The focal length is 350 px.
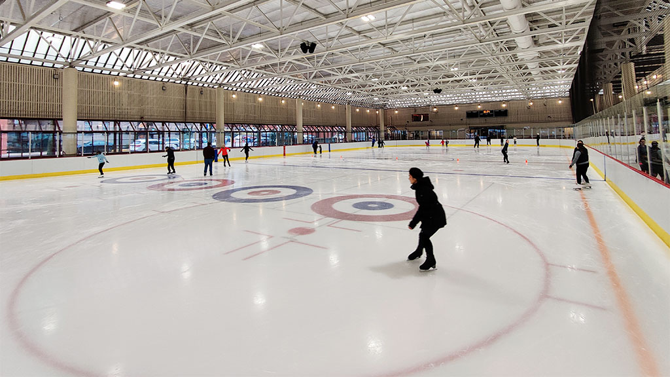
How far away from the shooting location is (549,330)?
295 centimetres

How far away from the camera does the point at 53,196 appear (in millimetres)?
10664

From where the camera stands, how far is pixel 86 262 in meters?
4.83

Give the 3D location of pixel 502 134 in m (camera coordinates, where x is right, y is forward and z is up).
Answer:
(24.20, 50.66, 7.81)

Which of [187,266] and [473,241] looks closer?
[187,266]

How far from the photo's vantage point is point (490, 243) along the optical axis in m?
5.48

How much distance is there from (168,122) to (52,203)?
2360cm

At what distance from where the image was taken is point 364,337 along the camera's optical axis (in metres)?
2.85

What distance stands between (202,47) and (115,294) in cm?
2379

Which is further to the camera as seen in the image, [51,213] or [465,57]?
[465,57]

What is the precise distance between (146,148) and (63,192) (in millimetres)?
19393

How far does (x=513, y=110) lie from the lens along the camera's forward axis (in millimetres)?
52562

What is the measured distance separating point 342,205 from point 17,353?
6.71m

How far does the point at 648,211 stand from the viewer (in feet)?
20.7

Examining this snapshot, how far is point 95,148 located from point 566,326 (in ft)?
100

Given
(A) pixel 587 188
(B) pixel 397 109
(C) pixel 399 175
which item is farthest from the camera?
(B) pixel 397 109

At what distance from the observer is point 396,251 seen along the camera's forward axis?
5160 mm

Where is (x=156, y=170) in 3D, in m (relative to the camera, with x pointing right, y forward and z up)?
(-10.08, 19.78, 1.02)

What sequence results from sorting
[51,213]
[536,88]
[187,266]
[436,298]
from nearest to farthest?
[436,298], [187,266], [51,213], [536,88]

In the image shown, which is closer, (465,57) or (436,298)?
(436,298)

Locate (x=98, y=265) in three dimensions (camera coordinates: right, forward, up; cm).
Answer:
(-317, 469, -103)

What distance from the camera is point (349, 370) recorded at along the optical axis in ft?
8.02

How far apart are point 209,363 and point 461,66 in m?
34.0
